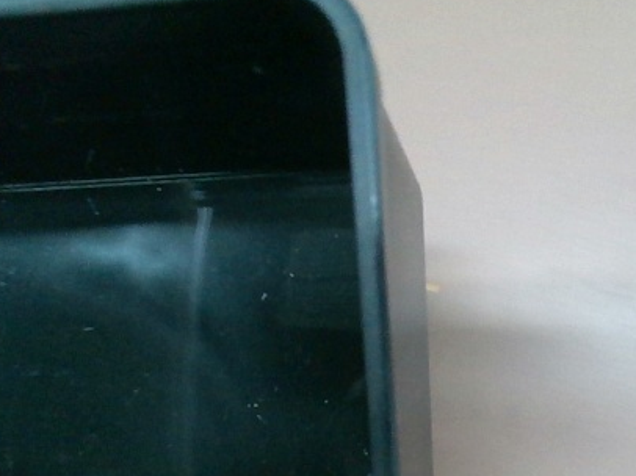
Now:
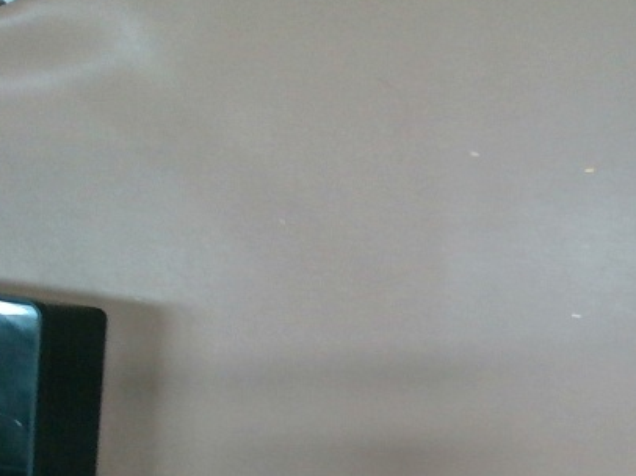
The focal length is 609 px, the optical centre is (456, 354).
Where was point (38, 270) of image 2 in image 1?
out of view
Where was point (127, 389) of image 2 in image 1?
out of view
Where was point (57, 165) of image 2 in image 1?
out of view
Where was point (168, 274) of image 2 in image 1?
out of view
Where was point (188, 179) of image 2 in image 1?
out of view
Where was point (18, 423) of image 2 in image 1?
out of view
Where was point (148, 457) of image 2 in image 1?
out of view
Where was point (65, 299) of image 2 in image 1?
out of view
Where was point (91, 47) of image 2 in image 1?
out of view
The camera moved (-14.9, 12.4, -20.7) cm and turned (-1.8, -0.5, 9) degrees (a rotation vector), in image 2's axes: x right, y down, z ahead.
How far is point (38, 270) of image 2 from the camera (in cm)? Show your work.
In image 1: out of view, so can't triangulate
Estimated depth ~ 62.8 cm
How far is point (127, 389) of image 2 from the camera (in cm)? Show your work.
In image 1: out of view, so can't triangulate
Estimated depth ~ 63.1 cm
